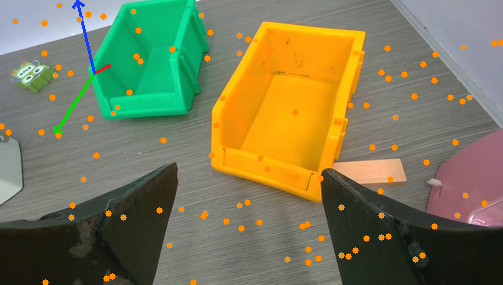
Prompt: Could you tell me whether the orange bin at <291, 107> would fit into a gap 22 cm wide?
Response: Yes.

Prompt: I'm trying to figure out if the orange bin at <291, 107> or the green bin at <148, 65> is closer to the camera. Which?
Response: The orange bin.

